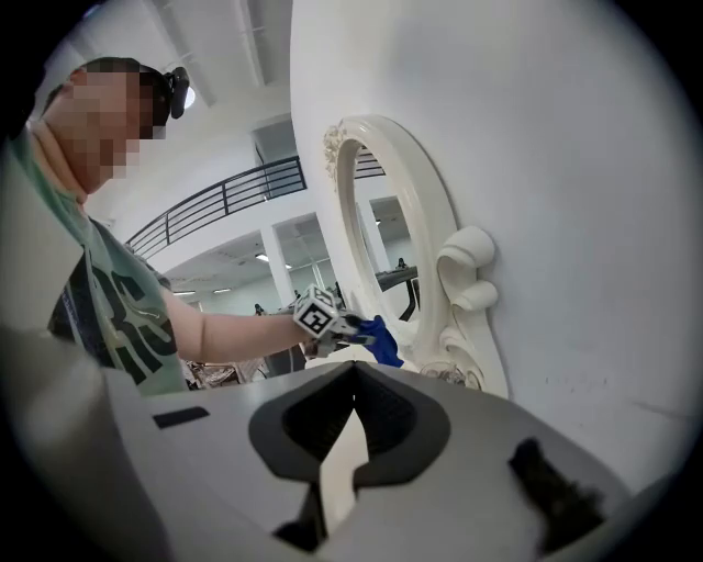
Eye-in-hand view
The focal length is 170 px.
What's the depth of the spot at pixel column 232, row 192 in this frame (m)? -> 2.69 m
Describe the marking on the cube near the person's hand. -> It has black-and-white square patterns like fiducial markers on its faces.
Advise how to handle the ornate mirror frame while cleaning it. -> Wipe it gently with a soft cloth and avoid pressing hard on the raised carvings.
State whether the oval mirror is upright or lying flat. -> The oval mirror is standing upright.
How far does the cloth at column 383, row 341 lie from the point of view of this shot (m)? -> 0.34 m
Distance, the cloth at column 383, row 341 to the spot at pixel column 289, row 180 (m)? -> 3.55 m
